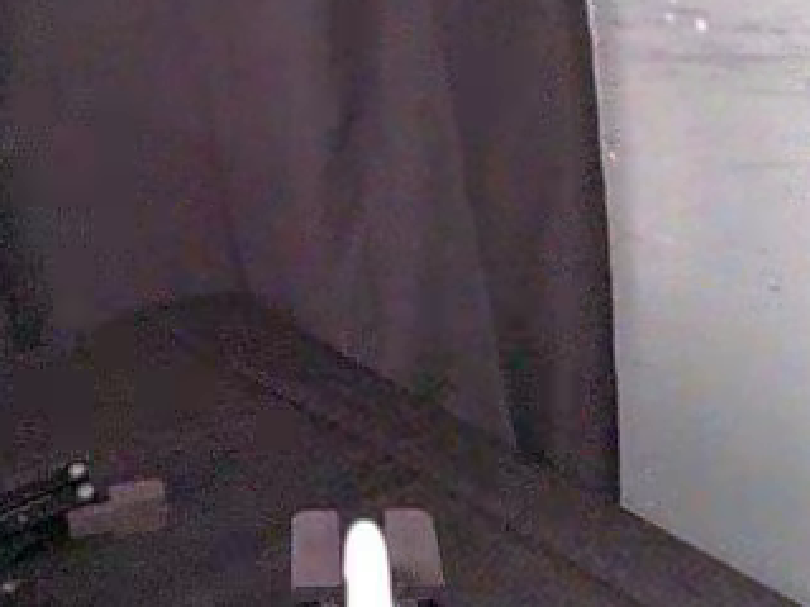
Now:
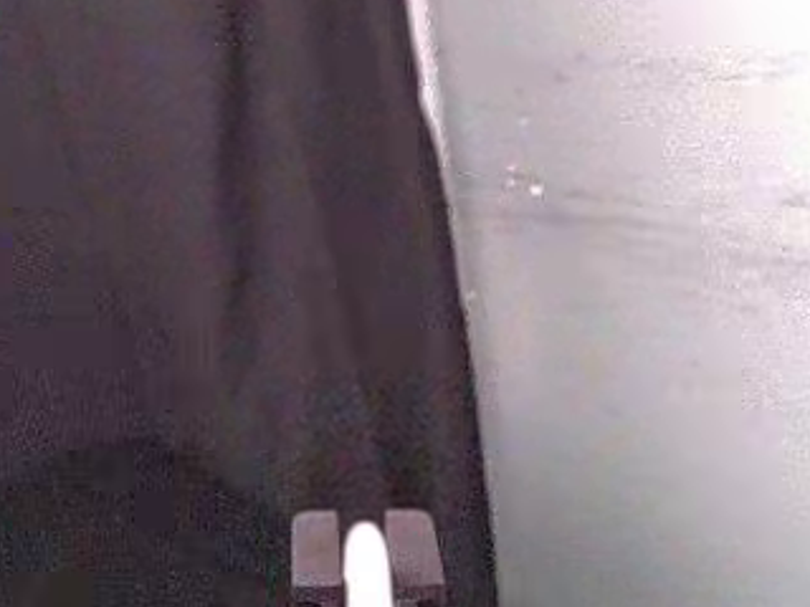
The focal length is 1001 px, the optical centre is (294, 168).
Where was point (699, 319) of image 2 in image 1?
out of view
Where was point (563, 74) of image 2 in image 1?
out of view
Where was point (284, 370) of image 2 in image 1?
[392, 229]
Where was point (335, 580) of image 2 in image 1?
on the gripper
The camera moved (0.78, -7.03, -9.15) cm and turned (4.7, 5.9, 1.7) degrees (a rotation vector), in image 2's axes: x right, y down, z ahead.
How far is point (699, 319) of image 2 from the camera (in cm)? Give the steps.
In image 1: out of view, so can't triangulate
Estimated depth ≈ 76.9 cm
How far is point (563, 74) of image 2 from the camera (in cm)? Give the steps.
In image 1: out of view, so can't triangulate
Estimated depth ≈ 80.9 cm
